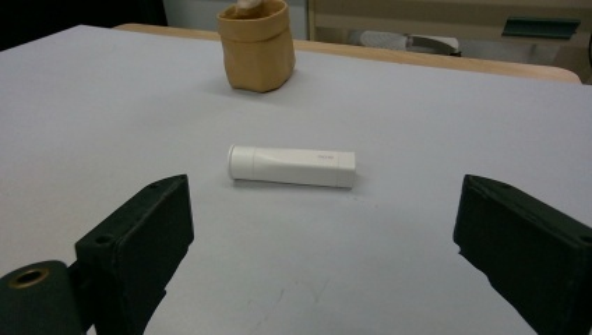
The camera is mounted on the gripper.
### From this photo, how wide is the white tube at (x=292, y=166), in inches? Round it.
1 inch

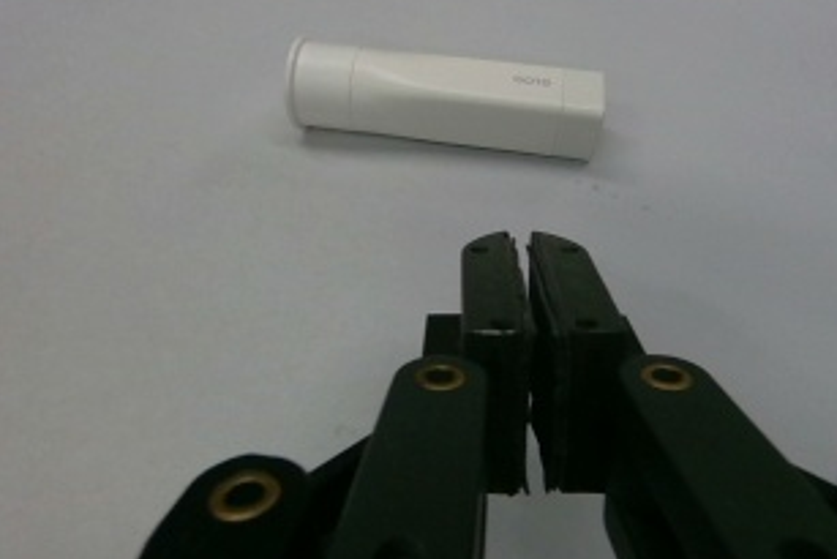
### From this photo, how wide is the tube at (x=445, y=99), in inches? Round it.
1 inch

